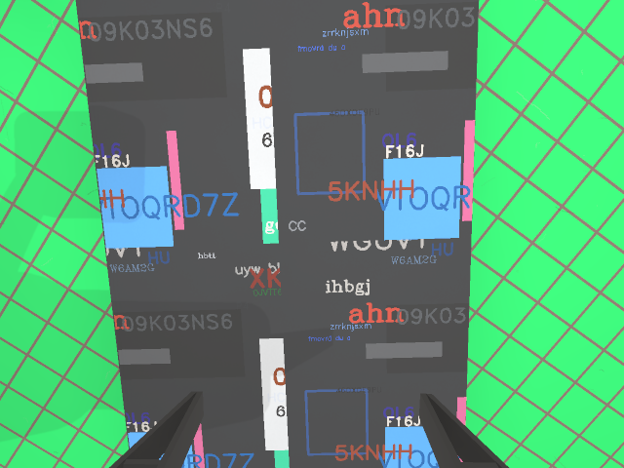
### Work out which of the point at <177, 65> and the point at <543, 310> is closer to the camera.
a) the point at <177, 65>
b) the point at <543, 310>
a) the point at <177, 65>

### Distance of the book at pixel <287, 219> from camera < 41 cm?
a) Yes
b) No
a) Yes

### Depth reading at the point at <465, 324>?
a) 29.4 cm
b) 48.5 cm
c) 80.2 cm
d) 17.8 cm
d) 17.8 cm

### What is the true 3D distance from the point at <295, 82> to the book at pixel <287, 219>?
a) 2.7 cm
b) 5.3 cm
b) 5.3 cm

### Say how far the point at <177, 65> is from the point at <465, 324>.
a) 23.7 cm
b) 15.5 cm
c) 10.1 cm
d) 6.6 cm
b) 15.5 cm

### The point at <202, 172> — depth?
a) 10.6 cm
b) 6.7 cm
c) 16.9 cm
c) 16.9 cm

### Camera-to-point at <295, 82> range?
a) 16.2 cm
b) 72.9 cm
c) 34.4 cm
a) 16.2 cm

